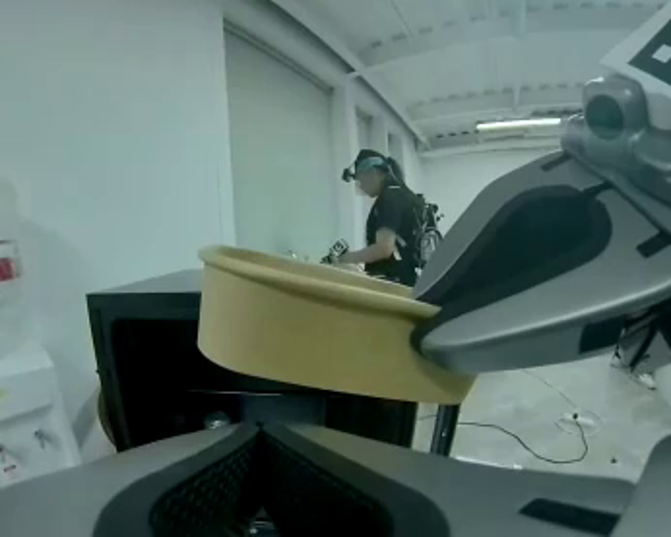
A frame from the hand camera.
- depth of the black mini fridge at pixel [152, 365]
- 36.1 cm
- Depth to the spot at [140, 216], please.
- 96.1 cm
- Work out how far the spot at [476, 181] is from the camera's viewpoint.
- 436.7 cm
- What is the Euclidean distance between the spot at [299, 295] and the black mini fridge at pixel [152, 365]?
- 38.6 cm
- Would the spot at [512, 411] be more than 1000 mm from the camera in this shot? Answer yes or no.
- yes
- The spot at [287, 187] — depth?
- 211.0 cm
